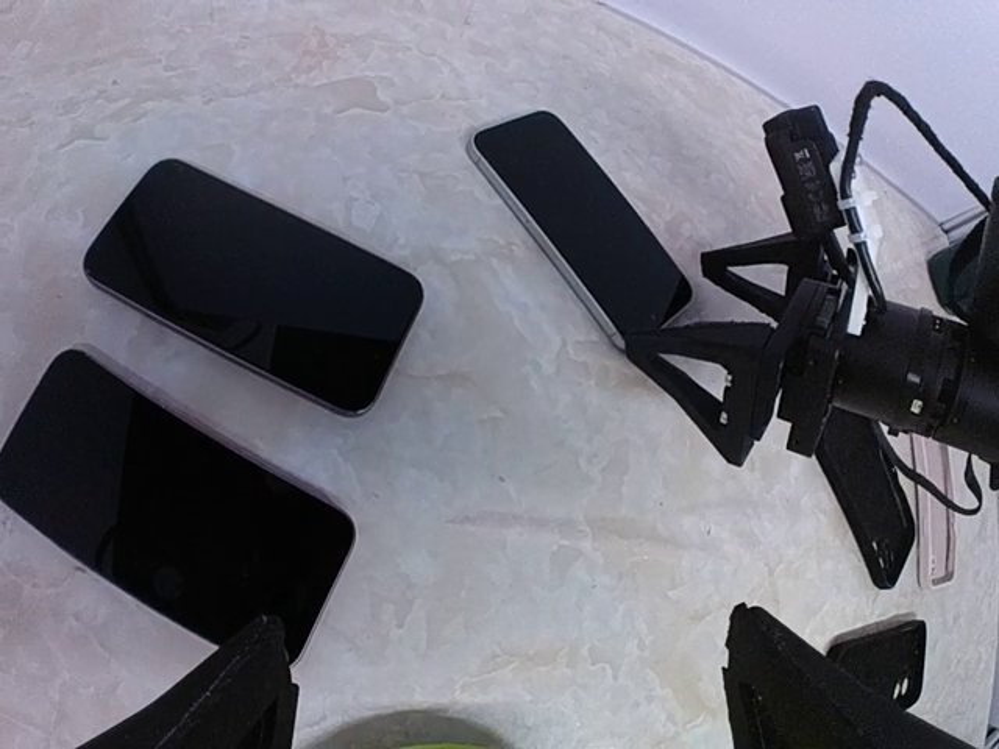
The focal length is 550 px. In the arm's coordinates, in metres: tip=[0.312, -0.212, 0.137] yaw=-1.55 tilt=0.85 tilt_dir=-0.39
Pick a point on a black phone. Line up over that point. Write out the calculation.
Black phone: at (220, 545)
Where the gripper would land: (376, 591)
Error right in the image: about -0.063 m
Error up in the image: about 0.015 m
Image right, in the arm's axes = (cos(yaw), sin(yaw)) = (cos(-1.55), sin(-1.55)) = (0.021, -1.000)
Image up, in the arm's axes = (-sin(yaw), cos(yaw)) = (1.000, 0.021)
Move = error right * image right + error up * image up = -0.063 * (0.021, -1.000) + 0.015 * (1.000, 0.021) = (0.014, 0.063) m
New position = tip + move = (0.312, -0.212) + (0.014, 0.063) = (0.326, -0.149) m
Length of the move = sqrt(0.014^2 + 0.063^2) = 0.065 m
Lined up before moving (within 0.02 m)? 0.065 >= 0.02, so no
